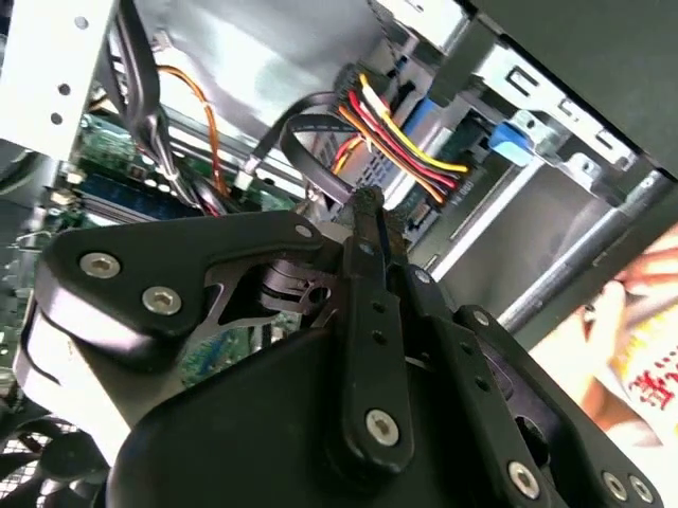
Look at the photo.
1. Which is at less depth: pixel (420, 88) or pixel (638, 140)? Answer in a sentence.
Comparing how far pixel (420, 88) and pixel (638, 140) are from the camera, the nearer is pixel (638, 140).
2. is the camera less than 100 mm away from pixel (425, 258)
No.
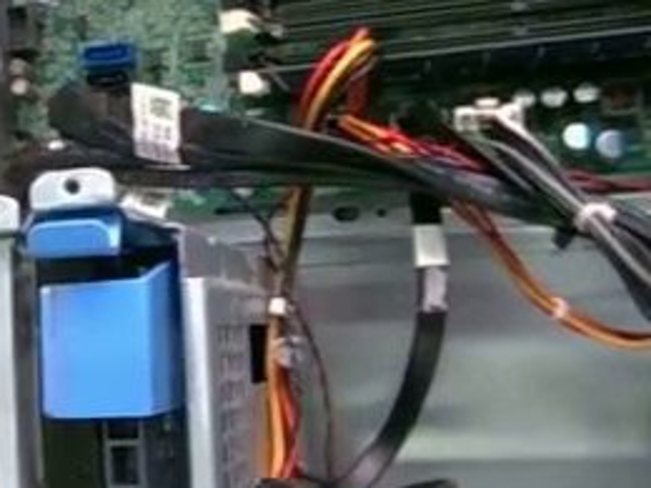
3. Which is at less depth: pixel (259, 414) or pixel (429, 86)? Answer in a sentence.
Comparing how far pixel (259, 414) and pixel (429, 86) are from the camera, the nearer is pixel (259, 414).
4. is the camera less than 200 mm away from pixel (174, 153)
No.
